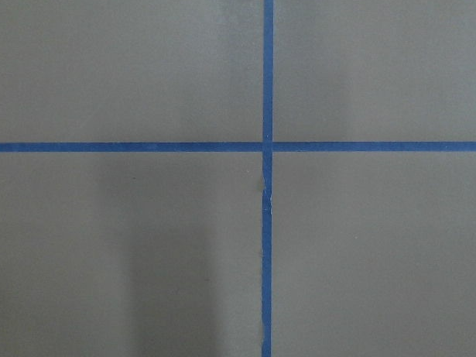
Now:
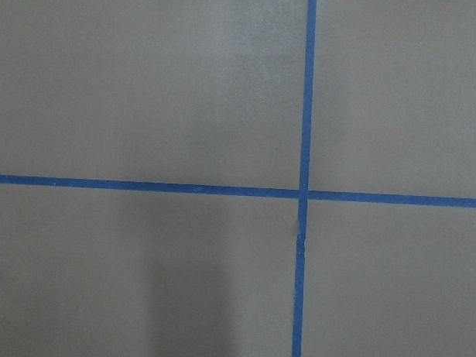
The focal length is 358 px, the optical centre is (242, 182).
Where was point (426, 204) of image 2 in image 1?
[399, 151]
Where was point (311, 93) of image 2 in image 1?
[271, 35]
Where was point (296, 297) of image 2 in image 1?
[264, 257]
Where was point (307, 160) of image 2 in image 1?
[270, 109]
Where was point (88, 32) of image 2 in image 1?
out of view
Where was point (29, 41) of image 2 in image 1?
out of view
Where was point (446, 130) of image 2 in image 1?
[419, 69]
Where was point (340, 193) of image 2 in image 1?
[307, 144]
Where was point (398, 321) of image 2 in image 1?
[373, 276]
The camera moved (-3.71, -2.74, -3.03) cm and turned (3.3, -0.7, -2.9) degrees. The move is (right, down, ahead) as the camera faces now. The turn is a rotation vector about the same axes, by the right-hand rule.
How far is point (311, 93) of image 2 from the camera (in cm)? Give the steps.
In image 1: (271, 35)
Lens distortion: small
With the camera's turn undone = (271, 35) rotated by (-3.3, 0.7, 2.9) degrees = (281, 60)
Shift in y = 60 - 93 = -33 px
Pixels from centre = 60 - 182 = -122 px
Depth = (focal length · move down - pixels from centre · move ahead) / shift = (358 · (-2.74) - (-122) · (-3.03)) / (-33) = (-980.92 - 369.66) / (-33) = -1350.58 / (-33) = 40.9 cm
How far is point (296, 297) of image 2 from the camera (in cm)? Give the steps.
In image 1: (264, 257)
Lens distortion: small
With the camera's turn undone = (264, 257) rotated by (-3.3, 0.7, 2.9) degrees = (264, 280)
Shift in x = 264 - 296 = -32 px
Pixels from centre = 264 - 242 = 22 px
Depth = (focal length · move right - pixels from centre · move ahead) / shift = (358 · (-3.71) - 22 · (-3.03)) / (-32) = (-1328.18 - (-66.66)) / (-32) = -1261.52 / (-32) = 39.4 cm
